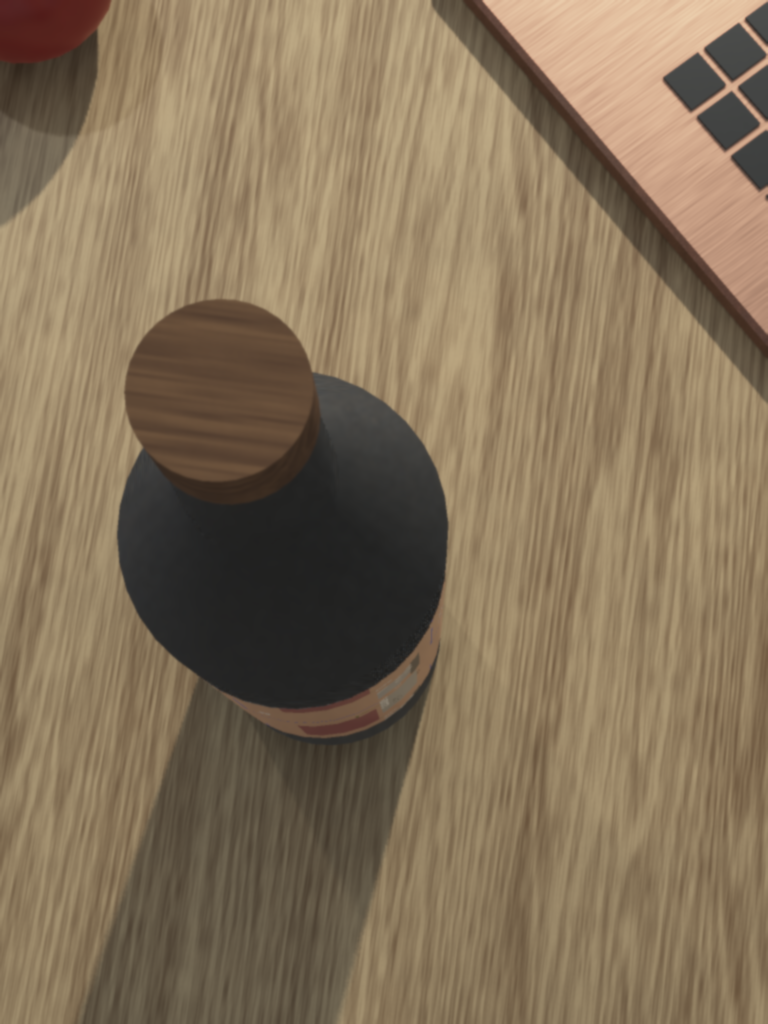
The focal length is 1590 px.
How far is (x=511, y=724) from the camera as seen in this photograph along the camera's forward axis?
0.54 m

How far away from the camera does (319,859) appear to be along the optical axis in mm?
531

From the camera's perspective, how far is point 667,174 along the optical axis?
56.4 cm

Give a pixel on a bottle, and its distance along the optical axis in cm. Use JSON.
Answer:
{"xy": [280, 527], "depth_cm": 29.1}

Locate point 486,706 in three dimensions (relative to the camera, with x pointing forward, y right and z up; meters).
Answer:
(0.540, 0.035, -0.066)

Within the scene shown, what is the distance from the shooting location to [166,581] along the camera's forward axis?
0.34 m

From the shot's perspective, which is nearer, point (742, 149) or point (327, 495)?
point (327, 495)

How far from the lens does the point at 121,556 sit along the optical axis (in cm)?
36.1

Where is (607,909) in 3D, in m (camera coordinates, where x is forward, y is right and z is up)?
(0.525, 0.074, -0.131)

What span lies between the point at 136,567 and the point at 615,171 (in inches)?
11.45

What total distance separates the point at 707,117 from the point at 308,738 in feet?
0.86

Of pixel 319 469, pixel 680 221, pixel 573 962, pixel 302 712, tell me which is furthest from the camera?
pixel 680 221

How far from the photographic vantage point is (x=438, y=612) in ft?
1.34

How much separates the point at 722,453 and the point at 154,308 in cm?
20.8

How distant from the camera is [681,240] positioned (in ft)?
1.84

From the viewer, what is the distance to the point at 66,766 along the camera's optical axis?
21.23 inches

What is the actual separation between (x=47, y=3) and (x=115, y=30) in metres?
0.05

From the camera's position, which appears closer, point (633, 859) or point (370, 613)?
point (370, 613)
